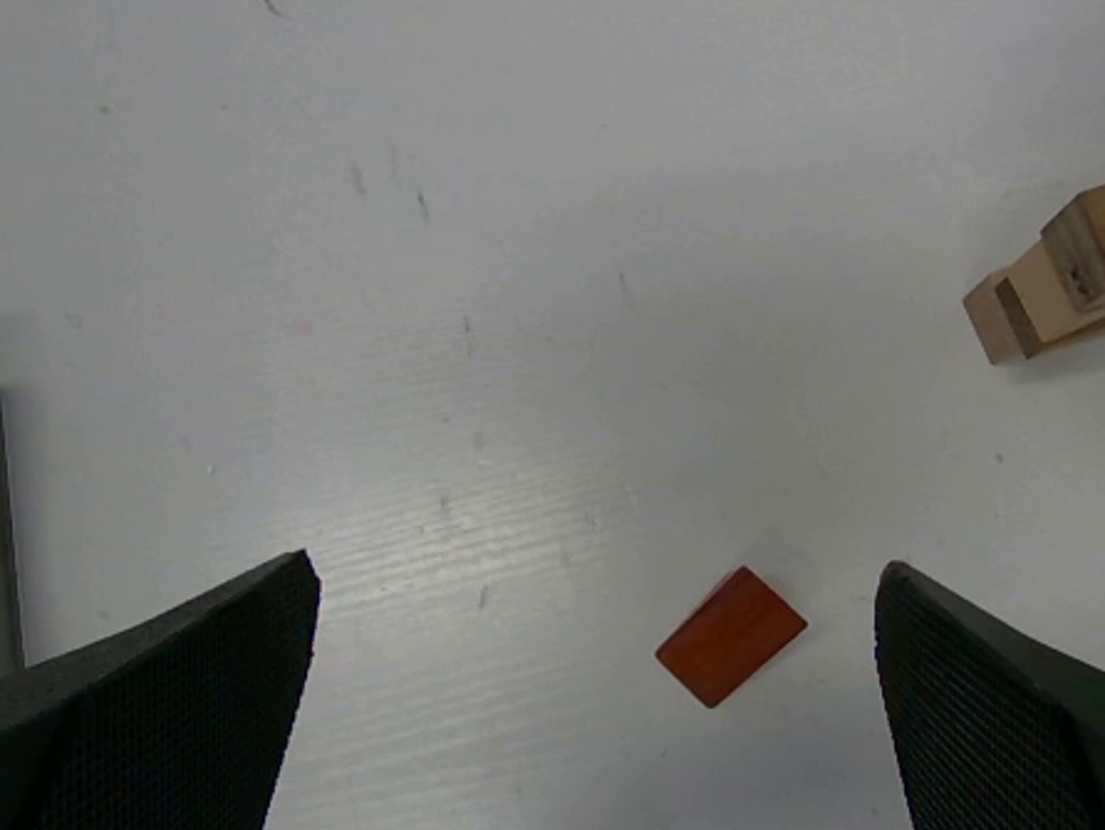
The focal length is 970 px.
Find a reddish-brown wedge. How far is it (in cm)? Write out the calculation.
Location: (732, 635)
Opposite edges: (699, 607), (760, 668)
Size in pixels = √((760 - 699)² + (668 - 607)²) = 86 px
Actual size ≈ 3.0 cm
Depth = focal length × actual size / size in pixels = 970 × 3.0 / 86 = 33.8 cm
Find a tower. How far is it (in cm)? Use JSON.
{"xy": [1091, 266], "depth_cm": 29.1}
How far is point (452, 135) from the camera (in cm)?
39.4
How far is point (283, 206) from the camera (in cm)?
38.7
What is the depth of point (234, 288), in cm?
38.1
